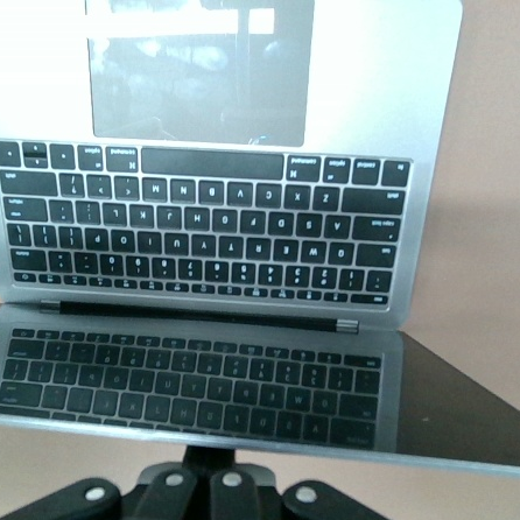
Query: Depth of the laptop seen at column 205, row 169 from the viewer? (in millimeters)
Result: Approx. 294 mm.
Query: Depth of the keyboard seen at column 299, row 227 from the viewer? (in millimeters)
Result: Approx. 304 mm.
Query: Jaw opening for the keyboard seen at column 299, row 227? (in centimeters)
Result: Approx. 10.0 cm.
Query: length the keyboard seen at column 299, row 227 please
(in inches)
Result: Approx. 10.6 in.
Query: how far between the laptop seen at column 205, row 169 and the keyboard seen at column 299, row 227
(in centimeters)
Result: Approx. 7.3 cm.
